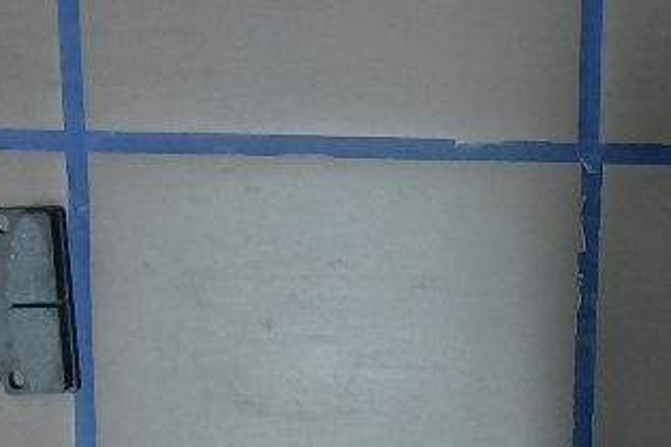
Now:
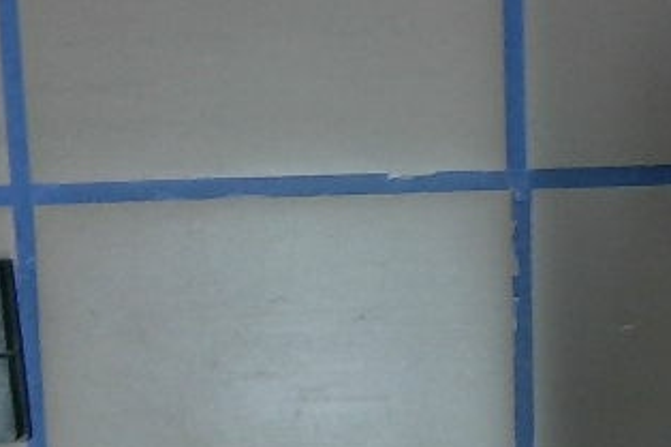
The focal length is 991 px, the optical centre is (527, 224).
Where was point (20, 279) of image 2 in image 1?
[72, 227]
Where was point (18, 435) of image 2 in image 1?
[66, 386]
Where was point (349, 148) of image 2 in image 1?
[418, 111]
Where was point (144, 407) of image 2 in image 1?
[195, 365]
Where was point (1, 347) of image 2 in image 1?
[51, 296]
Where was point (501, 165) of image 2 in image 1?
[572, 137]
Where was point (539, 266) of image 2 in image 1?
[607, 242]
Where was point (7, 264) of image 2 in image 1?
[59, 211]
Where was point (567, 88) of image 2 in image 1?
[647, 60]
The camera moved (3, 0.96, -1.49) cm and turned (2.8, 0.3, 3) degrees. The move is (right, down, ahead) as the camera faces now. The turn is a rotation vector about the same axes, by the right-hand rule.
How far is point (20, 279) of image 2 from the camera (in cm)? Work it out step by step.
Match in image 1: (72, 227)
Lens distortion: small
With the camera's turn undone = (72, 227) rotated by (-2.8, -0.3, -3) degrees = (67, 300)
Shift in x = 67 - 20 = 47 px
Pixels from centre = 67 - 527 = -460 px
Depth = (focal length · move right - pixels from centre · move ahead) / shift = (991 · 3 - (-460) · (-1.49)) / 47 = (2973 - 685.4) / 47 = 2287.6 / 47 = 48.7 cm
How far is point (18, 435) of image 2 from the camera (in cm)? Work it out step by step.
Match in image 1: (66, 386)
Lens distortion: small
With the camera's turn undone = (66, 386) rotated by (-2.8, -0.3, -3) degrees = (66, 461)
Shift in x = 66 - 18 = 48 px
Pixels from centre = 66 - 527 = -461 px
Depth = (focal length · move right - pixels from centre · move ahead) / shift = (991 · 3 - (-461) · (-1.49)) / 48 = (2973 - 686.89) / 48 = 2286.11 / 48 = 47.6 cm
